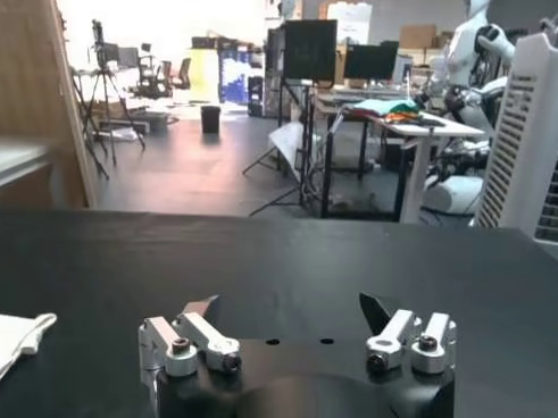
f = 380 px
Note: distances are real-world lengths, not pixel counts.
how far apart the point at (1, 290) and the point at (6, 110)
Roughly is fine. about 117 centimetres
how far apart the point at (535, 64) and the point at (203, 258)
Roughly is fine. about 106 centimetres
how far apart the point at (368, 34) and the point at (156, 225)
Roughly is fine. about 692 centimetres
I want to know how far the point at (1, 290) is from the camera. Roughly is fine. about 45 centimetres
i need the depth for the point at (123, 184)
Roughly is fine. about 323 centimetres
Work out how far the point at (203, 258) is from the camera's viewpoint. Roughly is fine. about 53 centimetres
